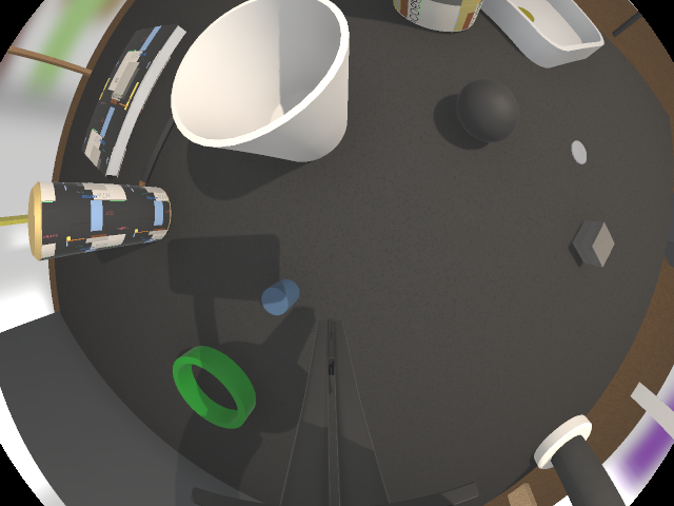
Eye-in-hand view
Next, the distance between the can at (94, 217) and the cap at (280, 296).
Around 14.9cm
Find the distance between the spot at (202, 160) and the camera.
Around 17.5cm
Under 20cm from the camera, the cup at (268, 80)? Write 1 for yes and 0 for no.
1
What's the distance from my viewpoint to the cap at (280, 296)?
Around 15.2cm
Okay, the book at (129, 95) versus the spot at (530, 105): which one's closer to the camera?
The spot at (530, 105)
How much more distant from the viewpoint is the spot at (165, 280) than the can at (94, 217)?
Around 9.6cm
I want to know how far the coin at (578, 152) is from the camera.
Around 11.5cm
